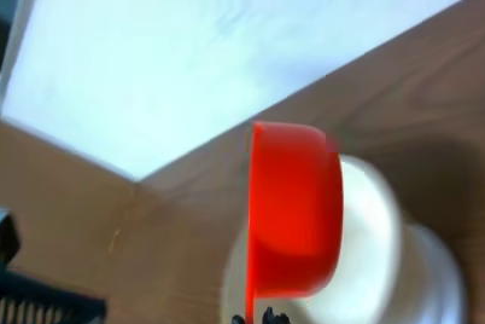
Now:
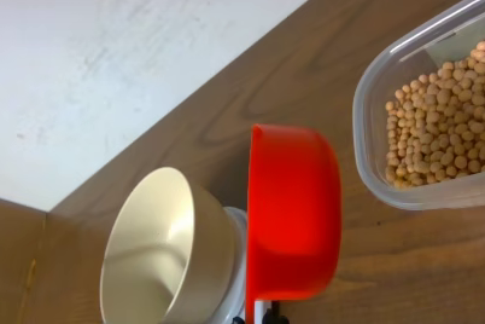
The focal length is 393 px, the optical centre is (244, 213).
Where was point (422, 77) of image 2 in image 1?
out of view
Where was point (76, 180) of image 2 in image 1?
[175, 153]
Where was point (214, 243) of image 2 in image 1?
[411, 274]
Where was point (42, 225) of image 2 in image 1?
[131, 196]
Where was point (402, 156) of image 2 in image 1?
out of view
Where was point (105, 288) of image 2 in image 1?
[229, 294]
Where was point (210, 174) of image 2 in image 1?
hidden
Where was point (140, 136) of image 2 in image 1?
[258, 113]
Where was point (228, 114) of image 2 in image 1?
[391, 98]
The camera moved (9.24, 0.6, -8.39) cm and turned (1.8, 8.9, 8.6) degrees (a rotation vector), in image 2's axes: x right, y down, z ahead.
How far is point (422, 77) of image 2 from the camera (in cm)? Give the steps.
Same point in image 1: out of view, so can't triangulate
Depth by eye ≈ 26.0 cm
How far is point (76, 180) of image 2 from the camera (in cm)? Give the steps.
Same point in image 1: (175, 153)
Lens distortion: small
With the camera's turn undone = (175, 153) rotated by (-1.8, -8.9, -8.6) degrees = (103, 179)
Parallax in x = 103 − 76 = 27 px
Pixels from centre = 103 − 244 = -141 px
Depth = (focal length × move right − pixels from centre × move ahead) / parallax = (393 × 9.24 − (-141) × (-8.39)) / 27 = (3631.32 − 1182.99) / 27 = 2448.33 / 27 = 90.7 cm
